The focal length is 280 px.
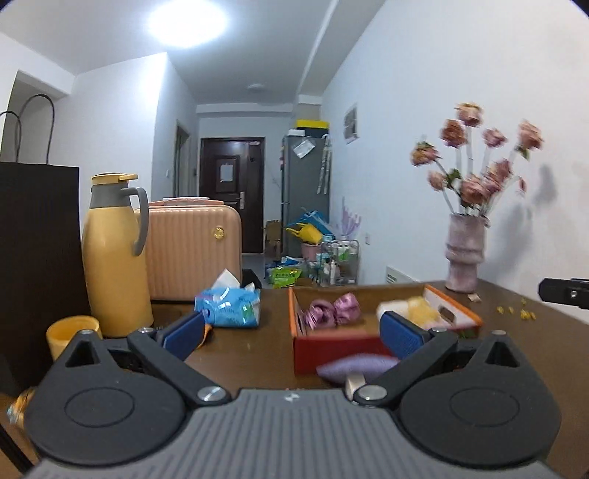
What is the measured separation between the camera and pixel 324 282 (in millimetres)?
2463

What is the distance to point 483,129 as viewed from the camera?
817 millimetres

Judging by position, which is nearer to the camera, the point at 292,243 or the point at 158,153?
the point at 158,153

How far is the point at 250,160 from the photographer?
15.623 ft

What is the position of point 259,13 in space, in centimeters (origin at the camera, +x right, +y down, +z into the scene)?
(-30.4, -207.6, 179.6)

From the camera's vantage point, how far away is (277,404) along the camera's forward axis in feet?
0.173

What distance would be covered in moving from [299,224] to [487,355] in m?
3.031

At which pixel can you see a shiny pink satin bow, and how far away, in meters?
(333, 313), 0.541 meters

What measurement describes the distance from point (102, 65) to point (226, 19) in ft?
5.619

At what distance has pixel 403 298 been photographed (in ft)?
1.956

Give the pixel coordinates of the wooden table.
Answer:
[250, 350]

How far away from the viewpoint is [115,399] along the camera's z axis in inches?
1.86

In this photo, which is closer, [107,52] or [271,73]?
[107,52]

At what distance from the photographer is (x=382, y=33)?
4.944ft

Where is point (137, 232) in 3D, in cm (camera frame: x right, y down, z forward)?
(-29.4, -2.6, 45.8)

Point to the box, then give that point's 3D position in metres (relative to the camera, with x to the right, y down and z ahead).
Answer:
(333, 354), at (0.057, 0.156, 0.373)

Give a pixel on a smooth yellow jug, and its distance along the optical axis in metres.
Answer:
[112, 262], 0.419 metres

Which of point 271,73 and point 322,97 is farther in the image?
point 322,97

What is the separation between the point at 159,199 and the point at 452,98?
2905 millimetres

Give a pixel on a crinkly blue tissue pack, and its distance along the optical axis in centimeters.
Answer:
(228,308), 52.4 centimeters

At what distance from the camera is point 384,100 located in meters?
1.680

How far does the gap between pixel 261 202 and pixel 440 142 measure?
157.64 inches
